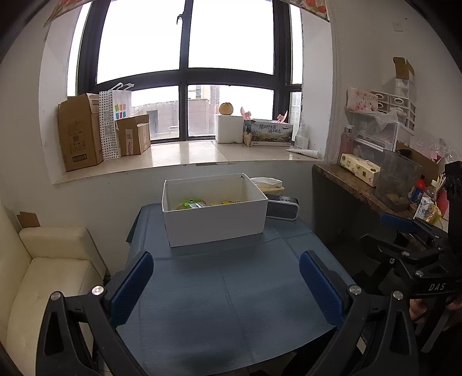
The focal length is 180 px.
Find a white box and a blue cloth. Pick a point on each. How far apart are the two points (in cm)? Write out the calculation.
White box: at (220, 222), depth ≈ 47.1 cm
Blue cloth: at (223, 306), depth ≈ 32.1 cm
Difference across the image ≈ 16.0 cm
Depth difference = 47.1 - 32.1 = 15.0 cm
Distance = sqrt(difference across the image^2 + depth difference^2) = sqrt(16.0^2 + 15.0^2) = 21.9 cm
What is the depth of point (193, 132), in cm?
118.4
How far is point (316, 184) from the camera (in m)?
0.92
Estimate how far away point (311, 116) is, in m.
0.89
